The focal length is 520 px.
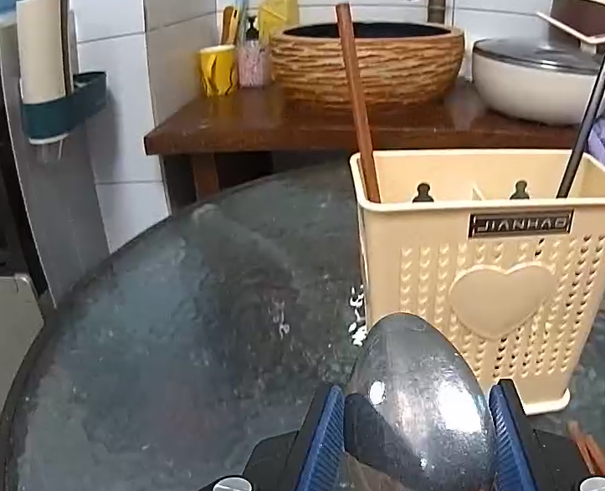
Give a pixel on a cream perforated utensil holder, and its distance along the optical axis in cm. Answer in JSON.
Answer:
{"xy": [491, 285], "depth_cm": 24.0}

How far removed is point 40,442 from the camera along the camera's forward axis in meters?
0.310

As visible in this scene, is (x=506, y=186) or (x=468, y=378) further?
(x=506, y=186)

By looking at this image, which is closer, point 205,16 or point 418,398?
point 418,398

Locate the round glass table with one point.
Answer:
(169,335)

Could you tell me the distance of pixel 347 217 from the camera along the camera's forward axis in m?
0.566

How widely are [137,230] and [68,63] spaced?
434 mm

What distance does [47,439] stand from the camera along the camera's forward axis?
0.313m

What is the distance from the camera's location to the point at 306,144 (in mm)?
872

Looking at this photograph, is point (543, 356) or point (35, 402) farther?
point (35, 402)

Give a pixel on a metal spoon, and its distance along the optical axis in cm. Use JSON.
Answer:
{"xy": [420, 427], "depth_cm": 10.7}

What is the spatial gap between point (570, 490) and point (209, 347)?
34.3 centimetres

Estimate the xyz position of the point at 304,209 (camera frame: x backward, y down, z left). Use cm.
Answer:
(-59.0, -4.1, -0.2)

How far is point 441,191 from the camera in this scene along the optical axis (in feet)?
0.943

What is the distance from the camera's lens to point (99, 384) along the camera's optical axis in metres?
0.360

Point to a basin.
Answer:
(370, 59)

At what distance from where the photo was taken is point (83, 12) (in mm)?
864

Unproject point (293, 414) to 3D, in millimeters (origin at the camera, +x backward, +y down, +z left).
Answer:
(-324, 109, 9)

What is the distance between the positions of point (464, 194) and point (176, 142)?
0.714 m

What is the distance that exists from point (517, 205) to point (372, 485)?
0.501 ft

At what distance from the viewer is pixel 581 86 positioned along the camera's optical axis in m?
0.744
